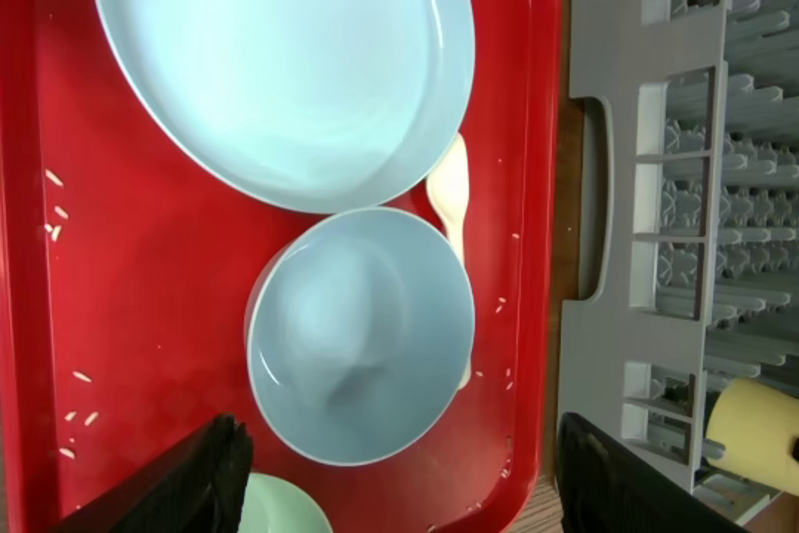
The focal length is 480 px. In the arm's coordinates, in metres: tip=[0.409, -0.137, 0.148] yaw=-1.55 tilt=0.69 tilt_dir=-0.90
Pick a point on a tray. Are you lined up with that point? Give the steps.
Tray: pixel (122, 296)
Going straight down, the gripper lands at: (217, 320)
Gap right in the image ≈ -0.039 m
Gap up in the image ≈ 0.013 m
Image right, in the arm's axes = (cos(yaw), sin(yaw)) = (cos(-1.55), sin(-1.55)) = (0.021, -1.000)
Image up, in the arm's axes = (-sin(yaw), cos(yaw)) = (1.000, 0.021)
Move = gap right * image right + gap up * image up = -0.039 * (0.021, -1.000) + 0.013 * (1.000, 0.021) = (0.012, 0.039) m
Target = tip + move = (0.409, -0.137) + (0.012, 0.039) = (0.421, -0.098) m
Length of the move = sqrt(0.012^2 + 0.039^2) = 0.041 m
Lined up (within 0.02 m)? 0.041 >= 0.02, so no
